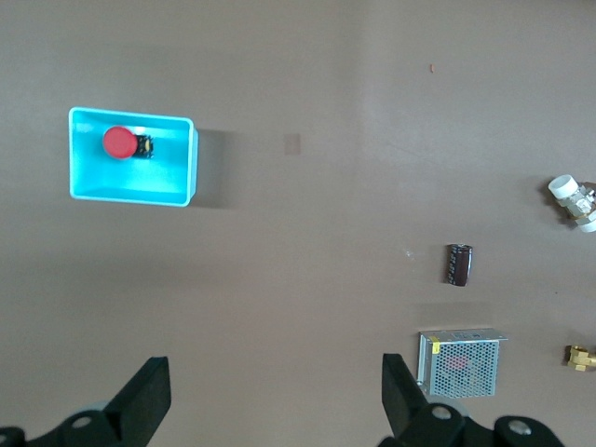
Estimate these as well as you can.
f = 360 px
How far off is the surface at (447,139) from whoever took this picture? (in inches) Estimated at 21.2 in.
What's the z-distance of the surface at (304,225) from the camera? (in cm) Around 54.3 cm.
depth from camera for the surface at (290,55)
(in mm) It's 502 mm away.
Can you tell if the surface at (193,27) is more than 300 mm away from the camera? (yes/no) Yes.
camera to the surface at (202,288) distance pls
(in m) Its depth is about 0.545 m.
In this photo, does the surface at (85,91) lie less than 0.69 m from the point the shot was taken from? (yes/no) Yes.
